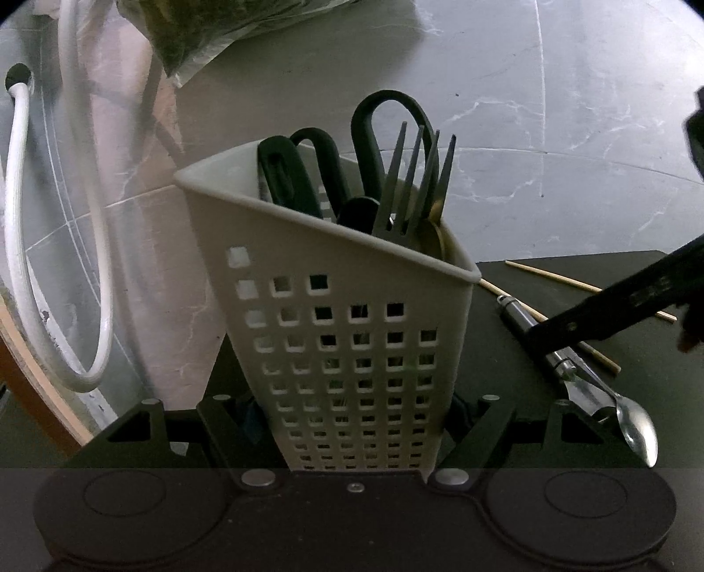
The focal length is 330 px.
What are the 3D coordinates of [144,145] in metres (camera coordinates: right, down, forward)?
(-0.225, -0.165, 0.274)

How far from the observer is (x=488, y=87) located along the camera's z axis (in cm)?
27.2

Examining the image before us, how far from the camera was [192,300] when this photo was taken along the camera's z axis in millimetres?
378

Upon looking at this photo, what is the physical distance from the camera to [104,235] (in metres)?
0.28

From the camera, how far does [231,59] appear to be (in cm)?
24.0

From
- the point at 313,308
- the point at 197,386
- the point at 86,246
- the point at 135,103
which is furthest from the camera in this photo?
the point at 197,386

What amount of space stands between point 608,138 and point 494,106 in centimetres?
18.3

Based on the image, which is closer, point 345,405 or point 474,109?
point 345,405

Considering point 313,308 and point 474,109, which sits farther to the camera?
point 474,109

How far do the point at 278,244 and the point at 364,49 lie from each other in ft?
0.93

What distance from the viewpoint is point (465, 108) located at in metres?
0.28

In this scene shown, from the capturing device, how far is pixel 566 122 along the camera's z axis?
0.29 metres

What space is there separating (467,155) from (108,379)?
0.55m

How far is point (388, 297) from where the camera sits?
0.08 metres

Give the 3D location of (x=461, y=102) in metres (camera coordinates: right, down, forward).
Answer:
(0.109, -0.200, 0.281)

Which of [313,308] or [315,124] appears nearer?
[313,308]

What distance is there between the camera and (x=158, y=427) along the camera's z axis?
72mm

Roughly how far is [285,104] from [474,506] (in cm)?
33.0

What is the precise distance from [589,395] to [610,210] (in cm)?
32.1

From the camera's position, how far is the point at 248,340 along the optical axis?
0.09 metres

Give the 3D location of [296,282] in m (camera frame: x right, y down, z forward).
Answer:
(-0.014, -0.004, 0.081)

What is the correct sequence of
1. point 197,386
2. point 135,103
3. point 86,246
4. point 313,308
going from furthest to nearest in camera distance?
point 197,386, point 86,246, point 135,103, point 313,308

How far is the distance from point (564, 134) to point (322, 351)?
1.278 ft
